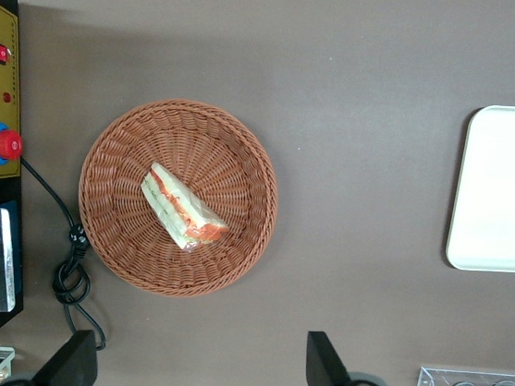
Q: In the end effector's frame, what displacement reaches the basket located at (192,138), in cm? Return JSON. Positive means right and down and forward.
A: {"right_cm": -4.3, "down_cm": -11.4, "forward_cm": 40.7}
